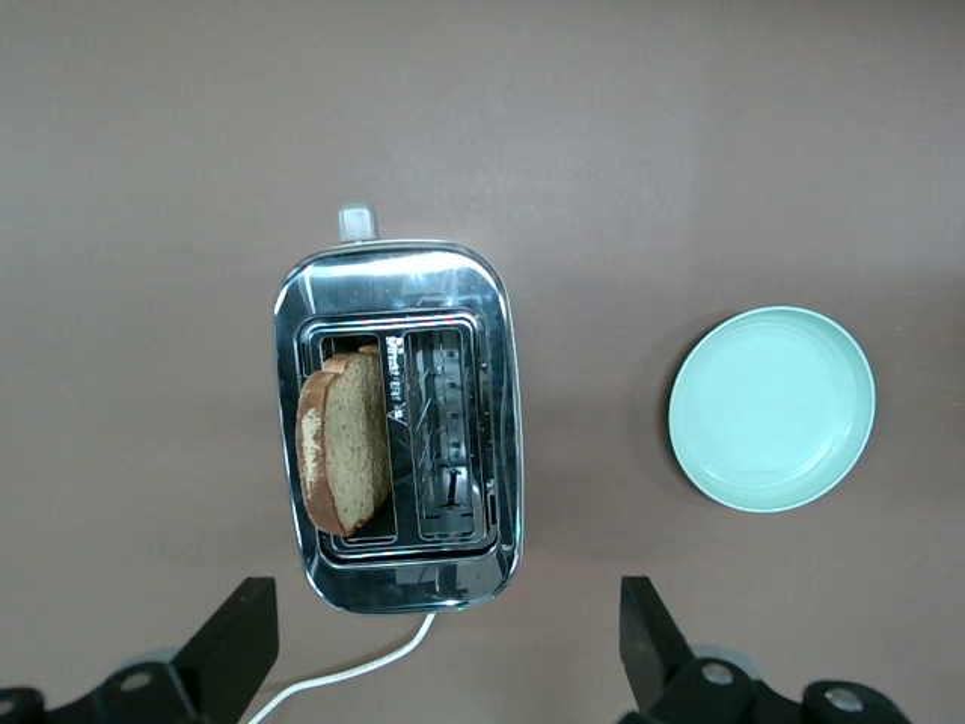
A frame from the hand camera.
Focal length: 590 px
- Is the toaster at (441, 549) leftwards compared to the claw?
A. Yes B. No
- A. Yes
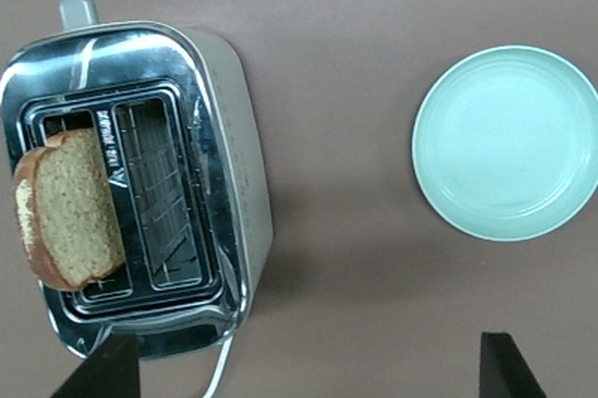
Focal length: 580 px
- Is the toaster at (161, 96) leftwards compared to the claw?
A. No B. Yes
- B. Yes
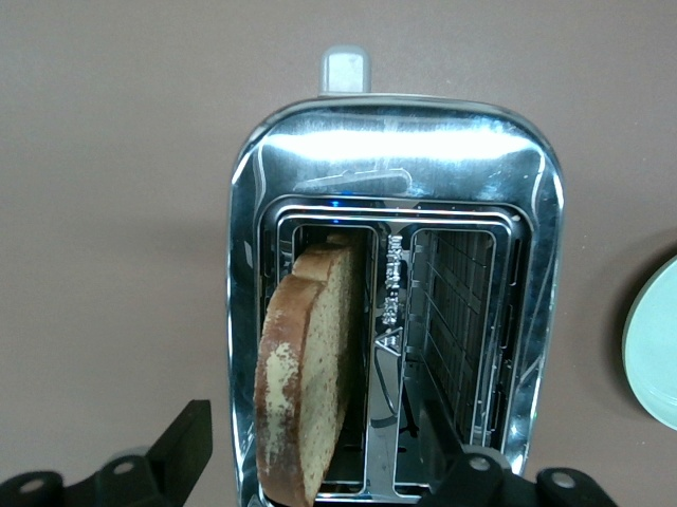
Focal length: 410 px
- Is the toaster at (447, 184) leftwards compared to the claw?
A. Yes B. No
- B. No
